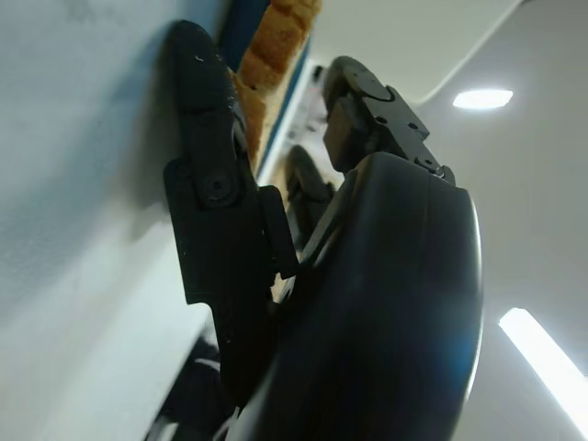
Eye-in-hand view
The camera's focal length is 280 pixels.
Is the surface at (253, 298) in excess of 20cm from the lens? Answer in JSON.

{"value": false}

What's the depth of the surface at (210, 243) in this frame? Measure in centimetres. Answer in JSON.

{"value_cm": 7.5}

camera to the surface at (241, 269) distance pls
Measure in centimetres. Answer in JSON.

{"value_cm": 7.4}

